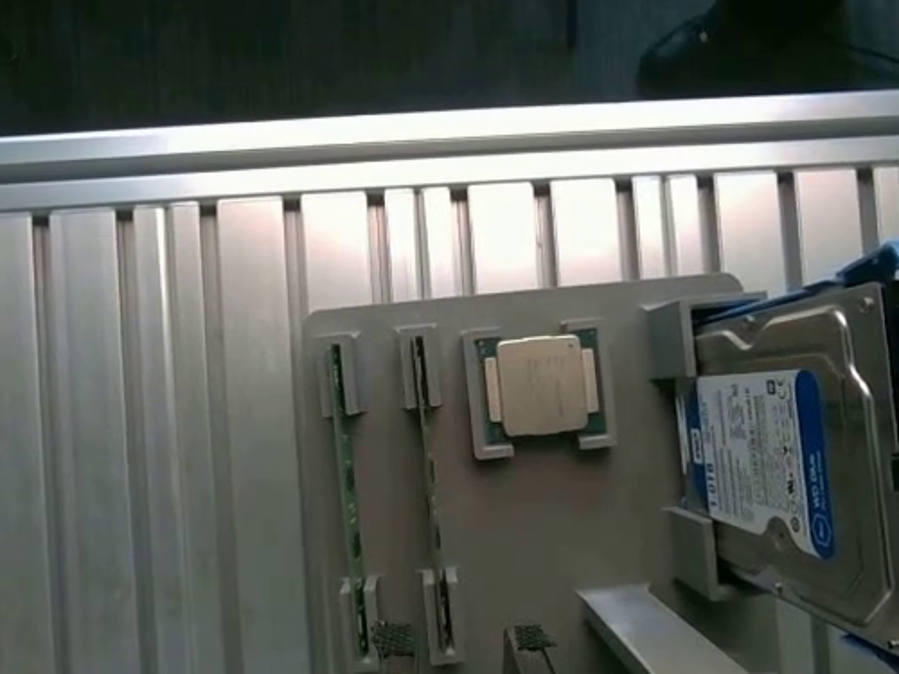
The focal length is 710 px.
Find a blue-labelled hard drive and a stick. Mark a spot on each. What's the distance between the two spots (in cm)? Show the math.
Blue-labelled hard drive: pixel (788, 473), depth: about 23.3 cm
Stick: pixel (428, 482), depth: about 32.0 cm
Gap in the image plane: about 12.0 cm
Depth gap = 32.0 - 23.3 = 8.7 cm
Straight-line distance = sqrt(gap in the image plane^2 + depth gap^2) = sqrt(12.0^2 + 8.7^2) = 14.8 cm
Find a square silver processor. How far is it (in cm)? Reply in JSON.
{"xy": [542, 383], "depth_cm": 31.5}
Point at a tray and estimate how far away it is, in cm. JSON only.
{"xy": [554, 536], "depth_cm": 32.6}
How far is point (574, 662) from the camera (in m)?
0.324
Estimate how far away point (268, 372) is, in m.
0.334
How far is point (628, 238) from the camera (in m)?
0.342
